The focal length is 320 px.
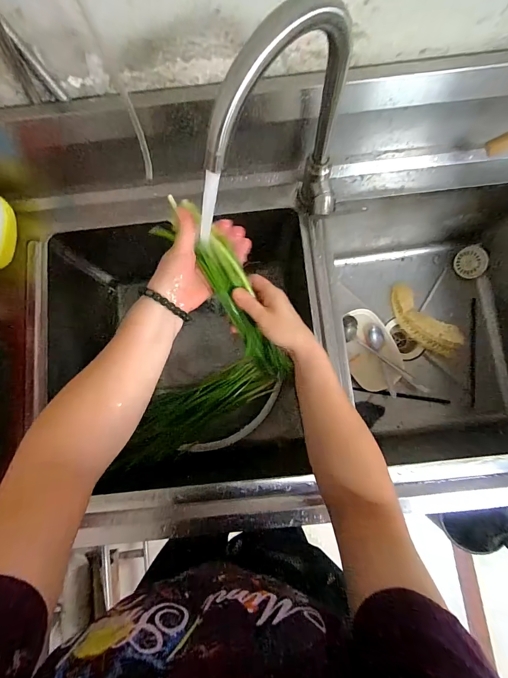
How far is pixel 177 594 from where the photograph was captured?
10.59 inches

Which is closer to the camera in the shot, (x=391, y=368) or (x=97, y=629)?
(x=97, y=629)

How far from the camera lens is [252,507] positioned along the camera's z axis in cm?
47.9

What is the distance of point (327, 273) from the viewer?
531mm

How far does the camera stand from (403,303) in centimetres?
77.1

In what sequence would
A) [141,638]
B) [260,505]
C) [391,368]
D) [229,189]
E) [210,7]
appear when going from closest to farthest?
1. [141,638]
2. [210,7]
3. [260,505]
4. [229,189]
5. [391,368]

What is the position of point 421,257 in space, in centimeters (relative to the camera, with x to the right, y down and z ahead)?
(42.5, -20.7, 80.2)

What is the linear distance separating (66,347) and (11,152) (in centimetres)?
35.1

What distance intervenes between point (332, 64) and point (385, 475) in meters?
0.439

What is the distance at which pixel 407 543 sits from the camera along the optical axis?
12.50 inches

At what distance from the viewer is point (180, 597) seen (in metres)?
0.267

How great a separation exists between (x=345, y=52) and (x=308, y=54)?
0.534ft

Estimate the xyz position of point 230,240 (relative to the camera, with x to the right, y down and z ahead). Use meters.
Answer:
(-0.029, -0.122, 0.395)

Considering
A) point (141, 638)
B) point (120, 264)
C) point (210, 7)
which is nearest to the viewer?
point (141, 638)

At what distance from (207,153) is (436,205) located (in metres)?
0.552

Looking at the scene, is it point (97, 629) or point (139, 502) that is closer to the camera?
point (97, 629)

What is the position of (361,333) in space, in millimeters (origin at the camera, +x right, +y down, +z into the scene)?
(263, -14, 778)

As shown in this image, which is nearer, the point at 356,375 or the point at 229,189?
the point at 229,189

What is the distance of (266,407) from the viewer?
2.221ft

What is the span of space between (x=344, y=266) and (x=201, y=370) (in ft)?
1.458

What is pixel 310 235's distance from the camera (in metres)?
0.542

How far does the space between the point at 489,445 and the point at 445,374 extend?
0.171 meters

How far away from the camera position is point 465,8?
393mm
